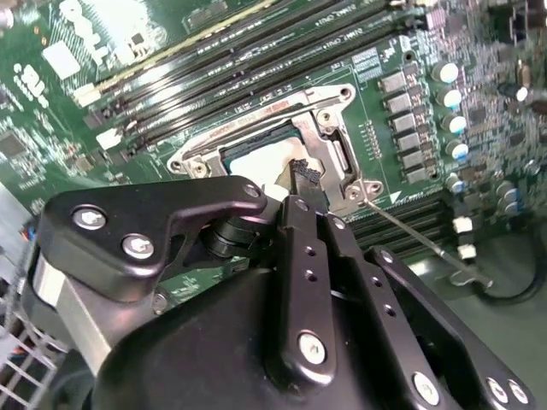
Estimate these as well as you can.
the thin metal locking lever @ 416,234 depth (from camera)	193 mm
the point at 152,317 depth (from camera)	72 mm
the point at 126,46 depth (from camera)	150 mm
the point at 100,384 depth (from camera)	52 mm
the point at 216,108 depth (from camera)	163 mm
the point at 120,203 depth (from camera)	81 mm
